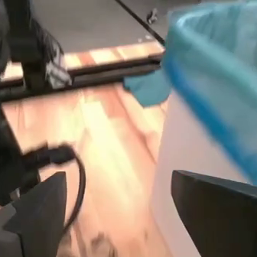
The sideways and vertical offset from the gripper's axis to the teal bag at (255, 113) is 75 mm right and 21 mm up.
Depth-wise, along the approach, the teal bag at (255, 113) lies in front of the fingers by 33 mm.
